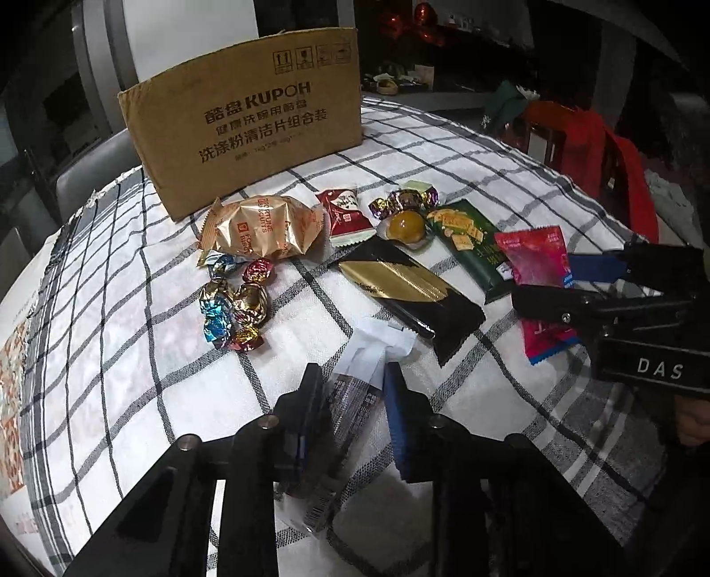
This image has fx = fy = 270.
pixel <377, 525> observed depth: 8.8 centimetres
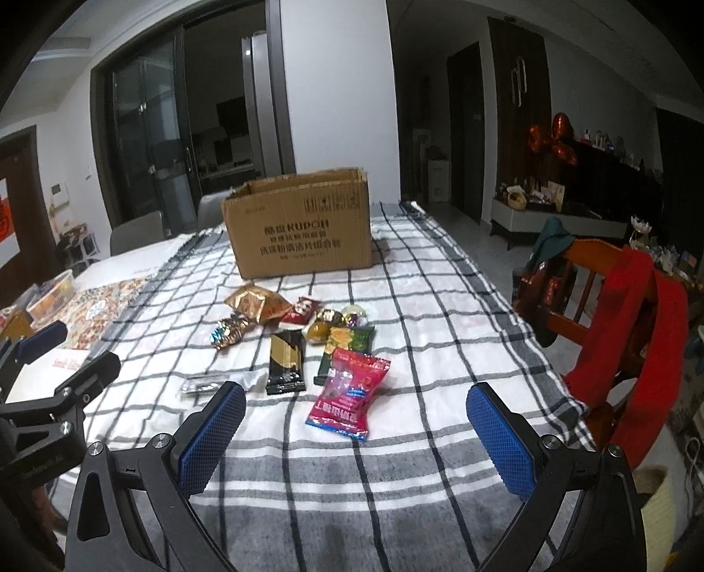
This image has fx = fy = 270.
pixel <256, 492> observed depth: 17.0 centimetres
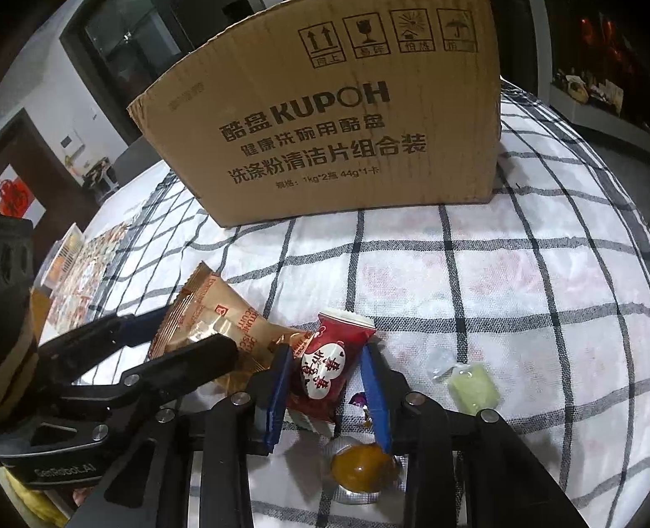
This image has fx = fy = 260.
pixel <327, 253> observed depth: 17.5 centimetres
